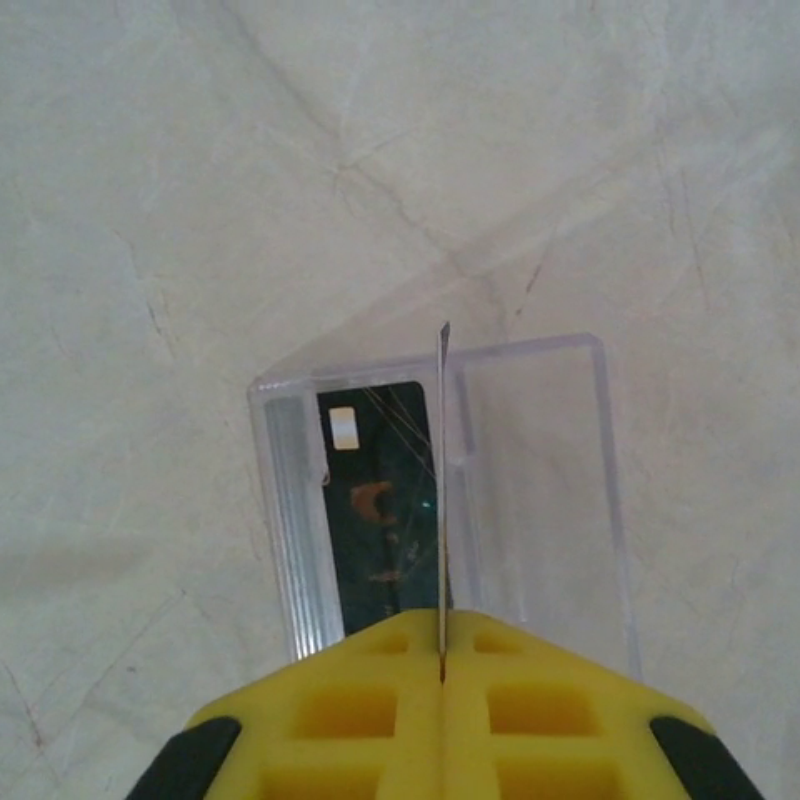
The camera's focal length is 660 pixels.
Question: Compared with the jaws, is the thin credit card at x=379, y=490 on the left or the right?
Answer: left

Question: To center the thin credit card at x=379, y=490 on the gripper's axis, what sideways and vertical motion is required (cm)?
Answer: left 1.7 centimeters, down 3.3 centimeters

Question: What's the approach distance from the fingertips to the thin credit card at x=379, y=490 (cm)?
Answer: about 8.9 centimeters

